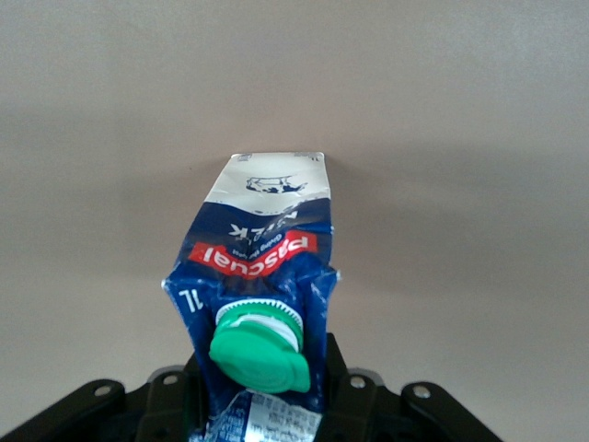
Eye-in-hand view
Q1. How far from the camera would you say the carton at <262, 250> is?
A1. 5.6 inches

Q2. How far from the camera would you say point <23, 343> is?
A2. 14.2 inches

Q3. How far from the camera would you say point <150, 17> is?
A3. 9.6 inches

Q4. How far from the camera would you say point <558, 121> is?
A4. 10.8 inches

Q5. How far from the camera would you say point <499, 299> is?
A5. 13.3 inches

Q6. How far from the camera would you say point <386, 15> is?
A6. 9.6 inches

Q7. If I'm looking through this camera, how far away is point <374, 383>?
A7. 4.6 inches

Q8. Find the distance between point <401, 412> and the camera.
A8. 4.2 inches

